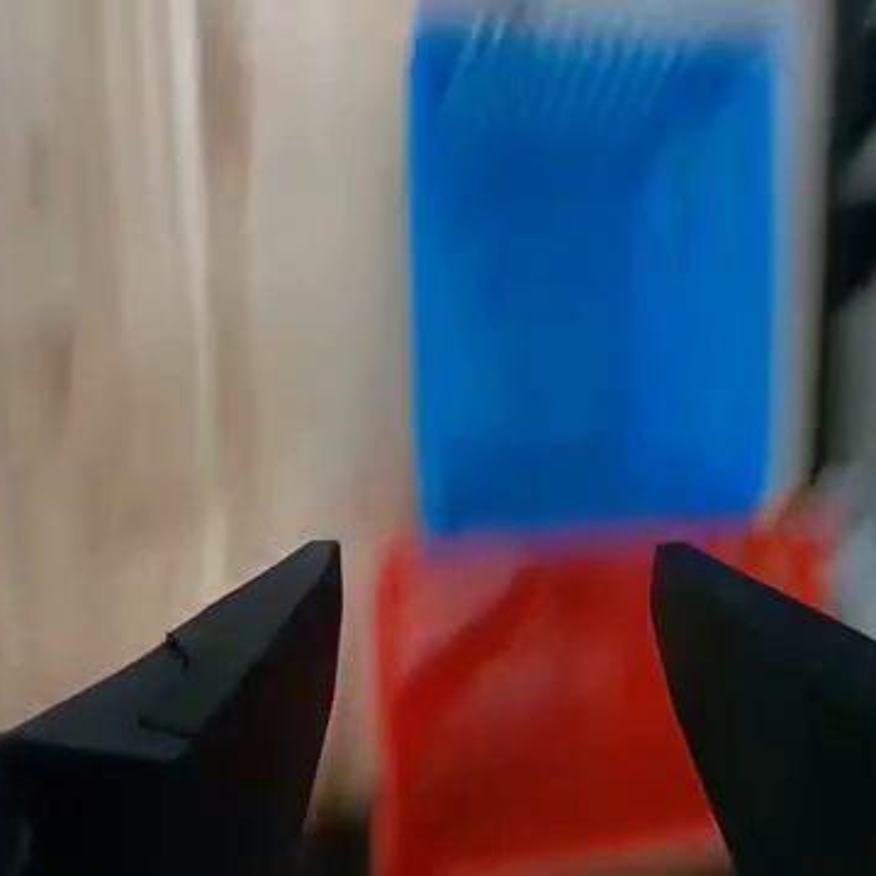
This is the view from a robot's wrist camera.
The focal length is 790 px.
How far should I advance the hand so its fingertips are level with the red basket at <538, 777>?
Answer: roughly 16.1 centimetres
Determine the left-right offset of the red basket at <538, 777> from the fingertips.
Answer: 3.1 centimetres to the right
In the wrist image, what vertical offset does the red basket at <538, 777> have from the end effector's pointing axis?
Answer: 18.4 centimetres down
